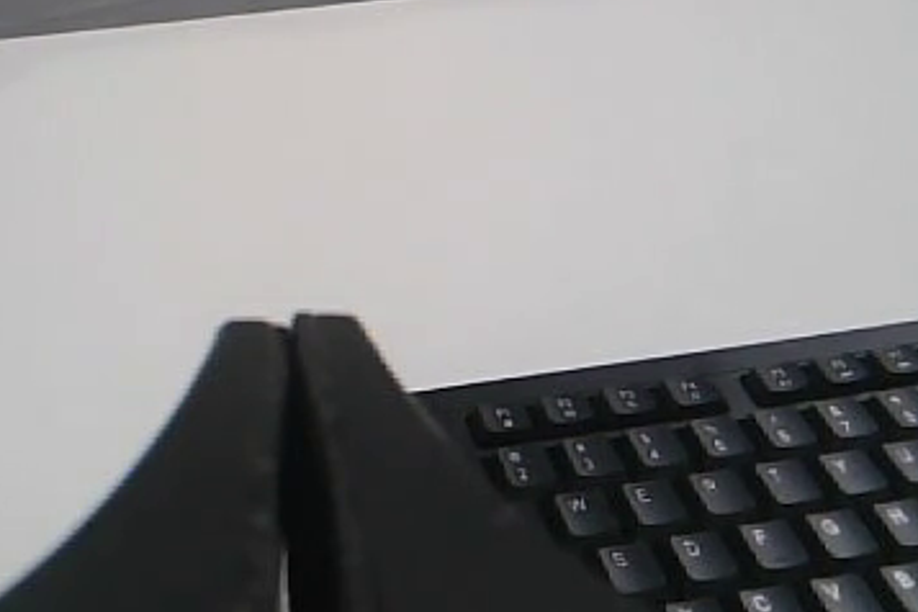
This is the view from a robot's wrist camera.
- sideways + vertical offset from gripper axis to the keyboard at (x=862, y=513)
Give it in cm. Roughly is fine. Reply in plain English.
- The alignment correction needed for the keyboard at (x=862, y=513) in the tool frame is 15 centimeters to the right and 14 centimeters down.
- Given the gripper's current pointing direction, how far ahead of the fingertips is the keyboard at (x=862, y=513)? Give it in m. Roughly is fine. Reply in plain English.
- Only counting the approach direction, the keyboard at (x=862, y=513) is forward of the fingertip plane by 0.18 meters.
